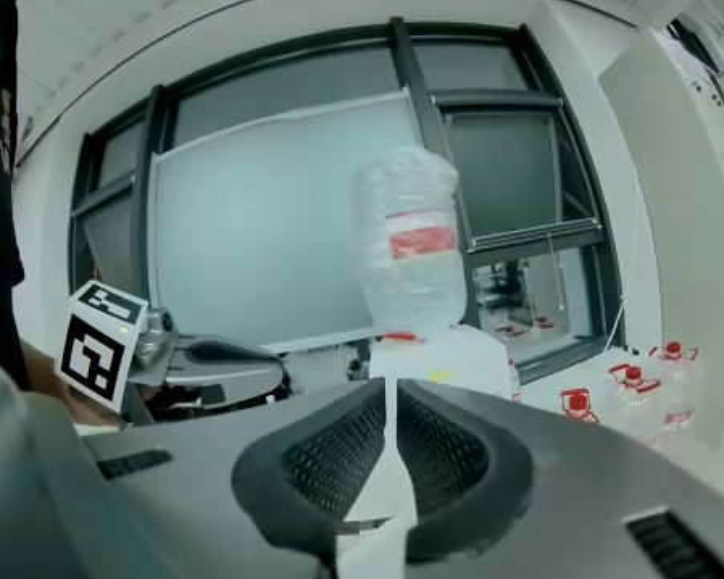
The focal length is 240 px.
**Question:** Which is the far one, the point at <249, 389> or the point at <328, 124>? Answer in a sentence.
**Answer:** I think the point at <328, 124>.

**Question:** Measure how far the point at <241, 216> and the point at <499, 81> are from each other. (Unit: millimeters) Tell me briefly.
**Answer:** Close to 1892mm.

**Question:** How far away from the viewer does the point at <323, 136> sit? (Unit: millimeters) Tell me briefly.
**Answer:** 1159mm from the camera.

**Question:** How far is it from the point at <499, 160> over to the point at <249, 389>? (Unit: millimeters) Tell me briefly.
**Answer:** Just about 1521mm.

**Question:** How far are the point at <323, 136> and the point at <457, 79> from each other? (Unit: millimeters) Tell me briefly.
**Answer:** approx 990mm

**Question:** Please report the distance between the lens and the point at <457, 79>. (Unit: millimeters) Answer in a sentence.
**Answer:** The depth is 1162mm.

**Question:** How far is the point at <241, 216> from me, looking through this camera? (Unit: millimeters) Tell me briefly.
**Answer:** Estimated at 1226mm.

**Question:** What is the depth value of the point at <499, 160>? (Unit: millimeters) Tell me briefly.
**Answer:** 1139mm, roughly.

